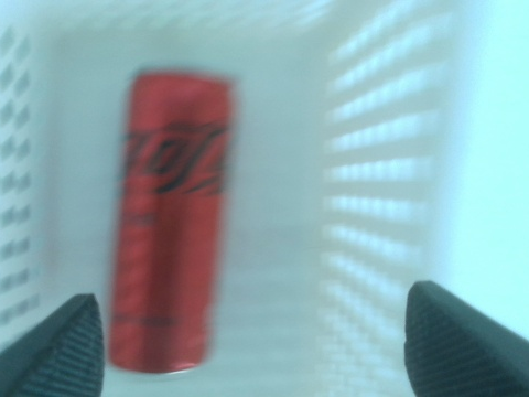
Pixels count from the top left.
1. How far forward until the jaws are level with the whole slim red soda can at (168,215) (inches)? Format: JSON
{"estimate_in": 3.8}
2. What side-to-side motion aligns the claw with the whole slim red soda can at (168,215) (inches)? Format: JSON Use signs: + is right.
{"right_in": -1.4}
